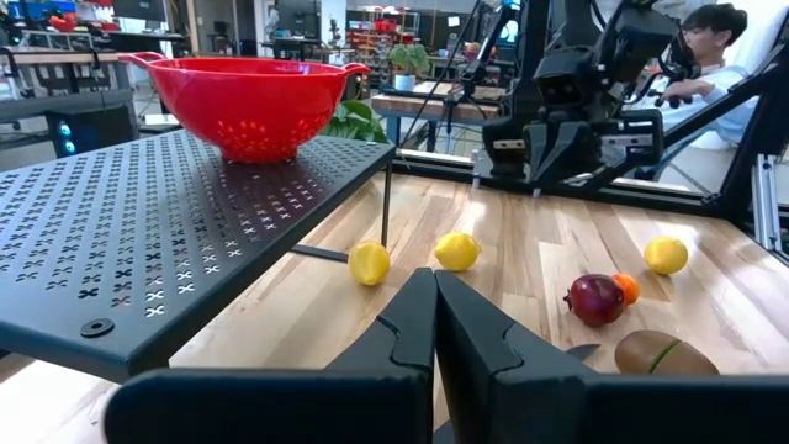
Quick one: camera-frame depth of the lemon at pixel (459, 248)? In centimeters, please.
45.1cm, roughly.

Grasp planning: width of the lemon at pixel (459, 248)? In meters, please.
0.046m or so.

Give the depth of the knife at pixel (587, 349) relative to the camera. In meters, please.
0.346m from the camera.

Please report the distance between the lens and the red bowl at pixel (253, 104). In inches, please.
10.6in, roughly.

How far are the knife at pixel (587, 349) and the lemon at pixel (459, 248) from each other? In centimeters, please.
Just about 16.4cm.

